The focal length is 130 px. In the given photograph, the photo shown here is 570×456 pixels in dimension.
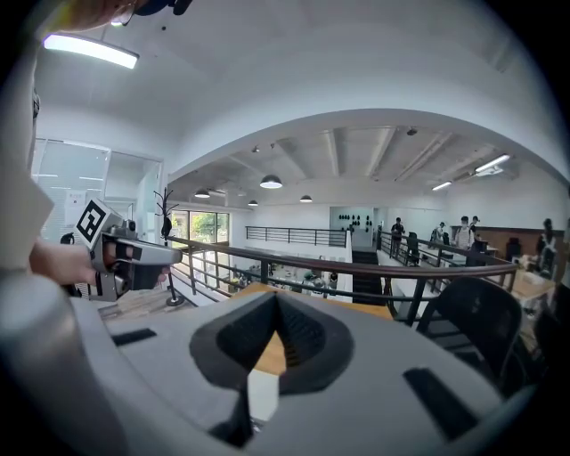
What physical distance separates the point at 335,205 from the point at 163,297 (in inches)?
240.71

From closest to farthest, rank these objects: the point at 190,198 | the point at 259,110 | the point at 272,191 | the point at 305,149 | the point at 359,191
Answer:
the point at 259,110 → the point at 305,149 → the point at 190,198 → the point at 359,191 → the point at 272,191

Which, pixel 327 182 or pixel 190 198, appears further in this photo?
pixel 327 182

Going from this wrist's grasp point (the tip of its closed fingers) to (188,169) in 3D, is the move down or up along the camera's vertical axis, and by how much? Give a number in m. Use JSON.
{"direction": "up", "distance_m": 0.932}

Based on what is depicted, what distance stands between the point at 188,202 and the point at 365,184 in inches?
272.51

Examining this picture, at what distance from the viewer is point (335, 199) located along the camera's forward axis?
542.1 cm

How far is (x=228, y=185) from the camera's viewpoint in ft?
15.585

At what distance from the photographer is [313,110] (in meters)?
0.901

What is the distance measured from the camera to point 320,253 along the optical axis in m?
5.630

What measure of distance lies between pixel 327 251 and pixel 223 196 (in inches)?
186.79

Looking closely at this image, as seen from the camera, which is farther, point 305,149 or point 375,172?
point 375,172

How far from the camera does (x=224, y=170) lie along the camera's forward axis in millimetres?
4238

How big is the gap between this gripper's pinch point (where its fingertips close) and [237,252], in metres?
1.305

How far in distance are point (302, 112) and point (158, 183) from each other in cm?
228.7

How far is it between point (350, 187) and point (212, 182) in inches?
212.72

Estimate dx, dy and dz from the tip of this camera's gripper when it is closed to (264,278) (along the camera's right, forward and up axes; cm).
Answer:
(-11.4, 105.3, -42.0)

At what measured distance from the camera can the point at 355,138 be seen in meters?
2.941

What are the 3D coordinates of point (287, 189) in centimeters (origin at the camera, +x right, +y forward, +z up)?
(40.1, 600.7, 167.9)

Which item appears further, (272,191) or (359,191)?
(272,191)

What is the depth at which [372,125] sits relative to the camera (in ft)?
2.830

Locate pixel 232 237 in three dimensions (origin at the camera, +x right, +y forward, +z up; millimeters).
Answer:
(-2285, 6530, -577)

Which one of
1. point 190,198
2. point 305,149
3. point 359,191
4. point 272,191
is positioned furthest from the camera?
point 272,191

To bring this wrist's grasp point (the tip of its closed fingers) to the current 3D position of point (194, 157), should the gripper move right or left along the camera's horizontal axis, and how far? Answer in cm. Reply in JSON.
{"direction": "left", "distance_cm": 114.8}

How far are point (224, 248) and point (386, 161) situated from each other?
17.104 ft

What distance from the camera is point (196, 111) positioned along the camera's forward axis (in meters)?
1.694

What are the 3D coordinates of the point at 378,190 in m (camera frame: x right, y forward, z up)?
(4.105, 4.690, 1.474)

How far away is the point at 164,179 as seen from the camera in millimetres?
1766
